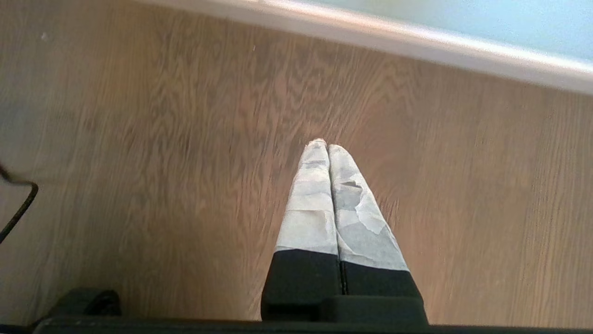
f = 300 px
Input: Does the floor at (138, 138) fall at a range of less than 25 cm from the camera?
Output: no
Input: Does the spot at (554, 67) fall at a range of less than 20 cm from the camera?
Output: no
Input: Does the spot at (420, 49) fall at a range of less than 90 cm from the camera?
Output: yes
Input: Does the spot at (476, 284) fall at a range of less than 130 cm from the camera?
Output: yes
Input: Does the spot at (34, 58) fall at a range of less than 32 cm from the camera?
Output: no
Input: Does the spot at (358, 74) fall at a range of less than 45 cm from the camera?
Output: no
